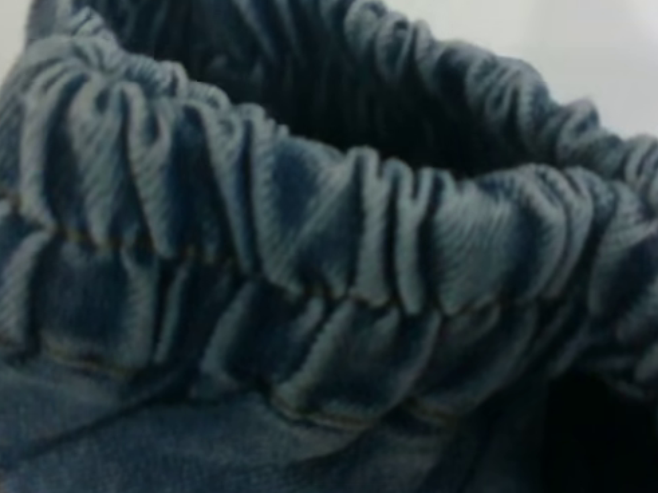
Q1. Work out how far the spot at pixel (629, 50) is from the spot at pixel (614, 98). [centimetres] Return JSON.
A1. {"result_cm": 2.5}

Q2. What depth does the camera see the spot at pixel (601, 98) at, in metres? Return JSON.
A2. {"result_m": 0.338}

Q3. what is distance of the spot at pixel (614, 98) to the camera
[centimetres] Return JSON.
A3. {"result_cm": 34.0}

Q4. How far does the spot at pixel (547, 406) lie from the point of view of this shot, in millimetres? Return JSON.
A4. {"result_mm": 117}

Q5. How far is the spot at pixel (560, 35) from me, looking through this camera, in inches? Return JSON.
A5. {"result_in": 13.4}

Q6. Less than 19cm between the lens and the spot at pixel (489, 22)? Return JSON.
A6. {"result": false}

